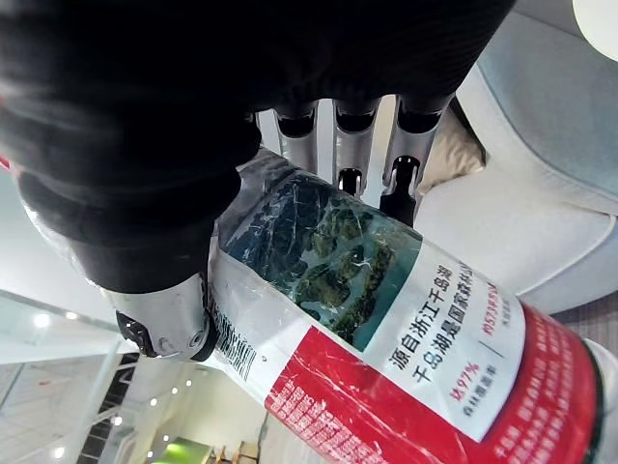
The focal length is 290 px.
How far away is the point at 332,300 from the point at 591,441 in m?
0.071

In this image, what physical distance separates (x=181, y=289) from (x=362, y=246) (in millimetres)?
51

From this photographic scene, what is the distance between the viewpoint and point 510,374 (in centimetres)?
7.2

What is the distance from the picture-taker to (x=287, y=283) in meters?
0.083

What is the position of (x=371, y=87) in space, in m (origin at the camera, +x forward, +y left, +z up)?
(0.073, -0.018, 0.038)

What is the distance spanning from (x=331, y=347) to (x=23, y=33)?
0.080 m

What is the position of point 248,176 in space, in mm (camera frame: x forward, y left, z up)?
(95, 17, 21)

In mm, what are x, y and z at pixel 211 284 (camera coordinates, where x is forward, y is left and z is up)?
(88, 27, -13)

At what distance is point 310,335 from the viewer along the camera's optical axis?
0.078m

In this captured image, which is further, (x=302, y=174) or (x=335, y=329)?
(x=302, y=174)

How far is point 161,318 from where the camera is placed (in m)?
0.075

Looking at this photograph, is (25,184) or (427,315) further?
(427,315)

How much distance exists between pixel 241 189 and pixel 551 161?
55.6 centimetres

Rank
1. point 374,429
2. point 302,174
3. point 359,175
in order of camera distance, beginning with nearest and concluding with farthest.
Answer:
point 374,429 < point 302,174 < point 359,175

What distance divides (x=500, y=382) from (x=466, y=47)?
8.0 cm

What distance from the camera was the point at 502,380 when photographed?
2.81 inches

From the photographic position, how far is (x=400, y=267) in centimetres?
8.3

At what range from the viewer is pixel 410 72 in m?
0.070

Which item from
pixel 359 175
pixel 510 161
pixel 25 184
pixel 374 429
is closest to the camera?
pixel 25 184

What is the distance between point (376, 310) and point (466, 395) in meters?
0.029

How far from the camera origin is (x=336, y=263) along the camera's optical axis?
84 mm

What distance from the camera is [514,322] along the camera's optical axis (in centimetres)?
8.1

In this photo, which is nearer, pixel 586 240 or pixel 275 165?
pixel 275 165
